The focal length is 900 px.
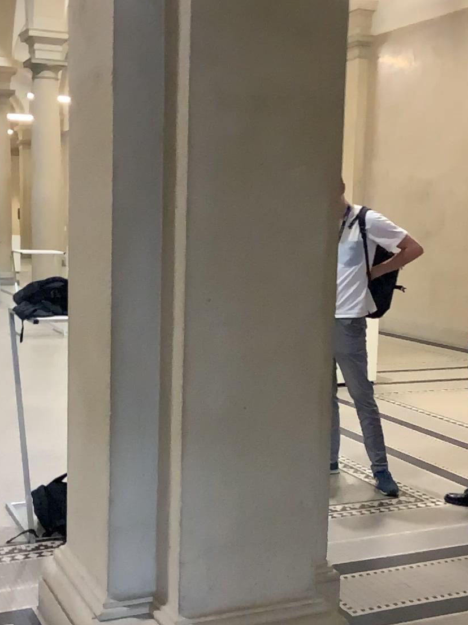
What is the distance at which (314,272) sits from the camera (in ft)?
10.6

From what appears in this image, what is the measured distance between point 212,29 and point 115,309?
984mm

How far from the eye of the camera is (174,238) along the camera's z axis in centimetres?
292

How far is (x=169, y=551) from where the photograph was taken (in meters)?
3.04

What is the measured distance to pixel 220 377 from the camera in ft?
9.74

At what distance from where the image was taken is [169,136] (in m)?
2.92

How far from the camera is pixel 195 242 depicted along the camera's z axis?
288cm

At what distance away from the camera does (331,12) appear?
10.5 ft

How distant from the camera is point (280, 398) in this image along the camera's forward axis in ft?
10.1

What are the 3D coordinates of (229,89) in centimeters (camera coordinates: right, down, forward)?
(-2, -71, 287)

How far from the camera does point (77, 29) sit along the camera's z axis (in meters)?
3.21

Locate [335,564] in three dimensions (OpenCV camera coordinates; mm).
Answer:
(465, 1157, 4162)

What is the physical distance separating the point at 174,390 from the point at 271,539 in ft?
2.10

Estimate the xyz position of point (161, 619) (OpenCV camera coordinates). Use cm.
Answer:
(-25, 105, 307)

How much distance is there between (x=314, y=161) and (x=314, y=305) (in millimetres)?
504
